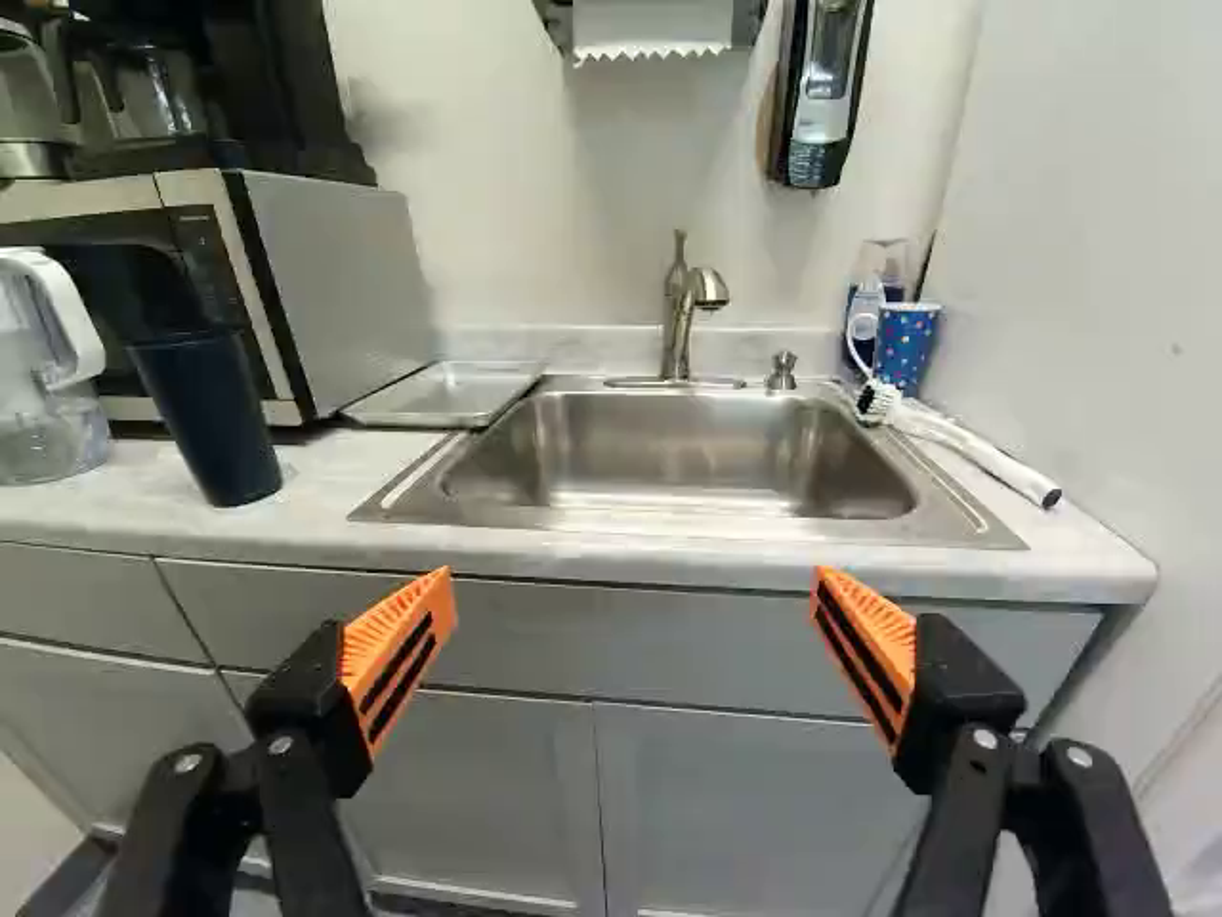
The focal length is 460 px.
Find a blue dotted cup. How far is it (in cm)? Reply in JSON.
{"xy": [905, 325], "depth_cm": 69.8}
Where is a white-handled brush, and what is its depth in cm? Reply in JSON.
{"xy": [881, 402], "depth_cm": 63.5}
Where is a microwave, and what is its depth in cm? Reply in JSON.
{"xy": [302, 262], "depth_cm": 57.0}
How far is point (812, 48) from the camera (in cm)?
61.5
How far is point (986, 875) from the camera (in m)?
0.080
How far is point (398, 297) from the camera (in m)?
0.775
